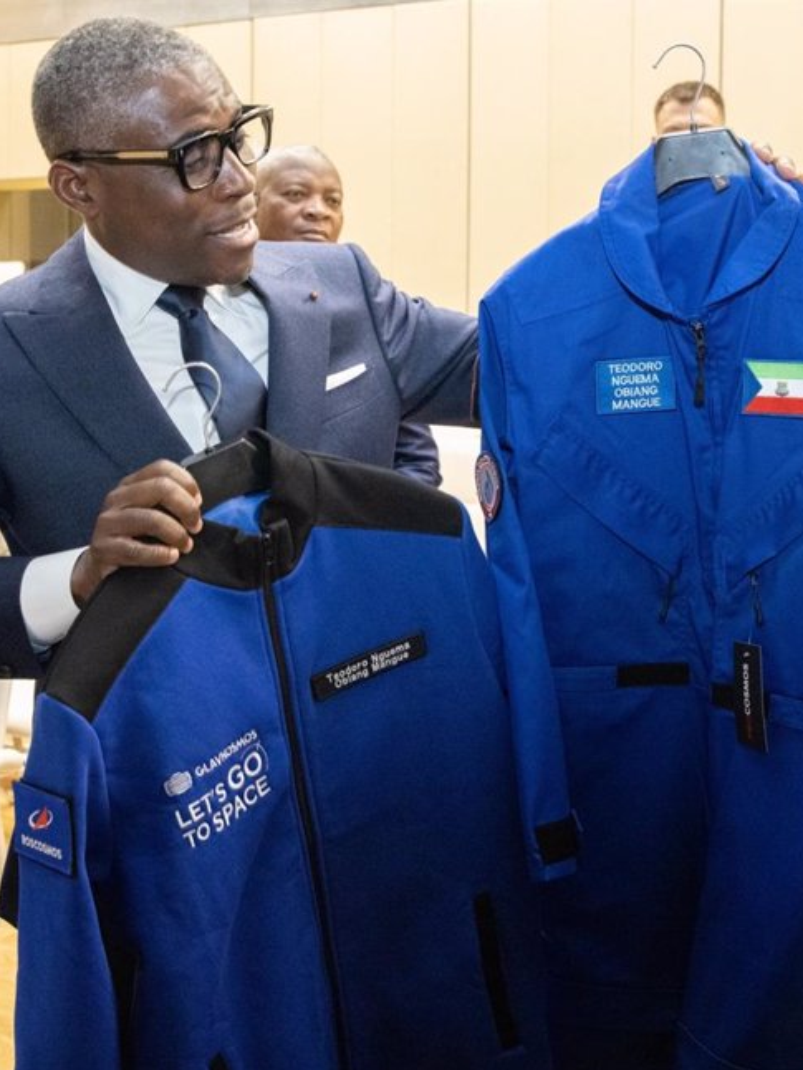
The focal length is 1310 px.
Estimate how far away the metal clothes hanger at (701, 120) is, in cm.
160.0
